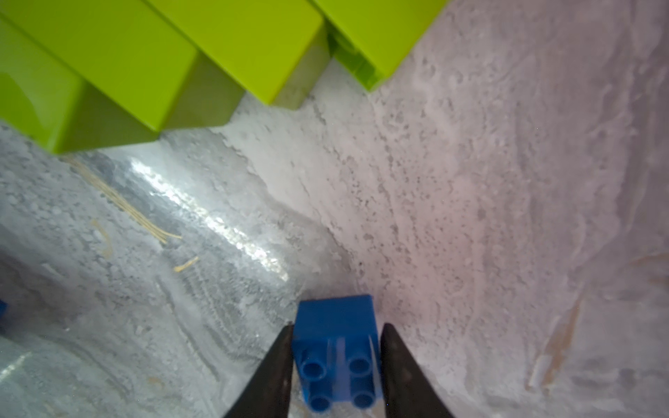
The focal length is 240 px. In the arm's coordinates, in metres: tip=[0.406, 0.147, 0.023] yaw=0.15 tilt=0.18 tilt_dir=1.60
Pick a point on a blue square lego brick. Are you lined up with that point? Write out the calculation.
Blue square lego brick: at (335, 335)
Where the gripper would land: (336, 338)
Error right in the picture ≈ 0.000 m
Error up in the picture ≈ 0.010 m
Picture right, in the arm's axes = (cos(yaw), sin(yaw)) = (cos(0.15), sin(0.15)) = (0.989, 0.149)
Picture up, in the arm's axes = (-sin(yaw), cos(yaw)) = (-0.149, 0.989)
Move = error right * picture right + error up * picture up = 0.000 * (0.989, 0.149) + 0.010 * (-0.149, 0.989) = (-0.001, 0.010) m
New position = tip + move = (0.406, 0.147) + (-0.001, 0.010) = (0.405, 0.157) m
Distance to move = sqrt((-0.001)^2 + 0.010^2) = 0.010 m
Lined up (within 0.02 m)? 0.010 < 0.02, so yes
